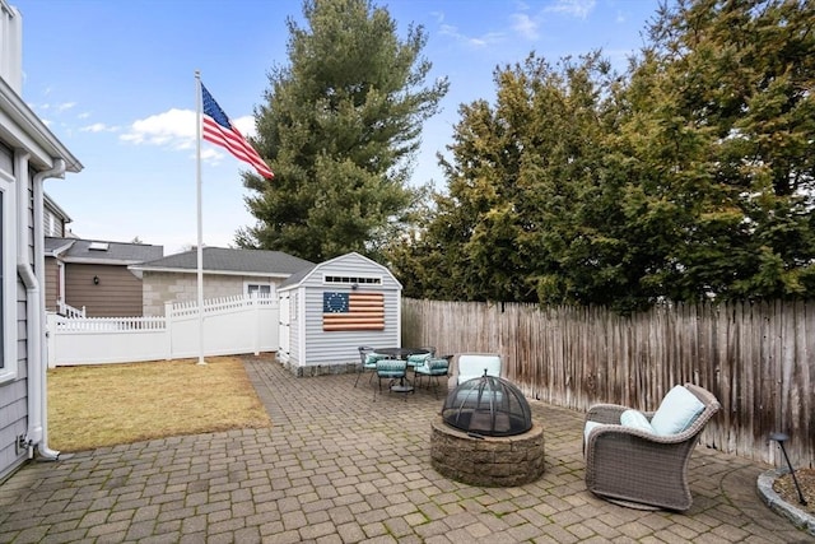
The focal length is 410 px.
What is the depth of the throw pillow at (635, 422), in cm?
389.2
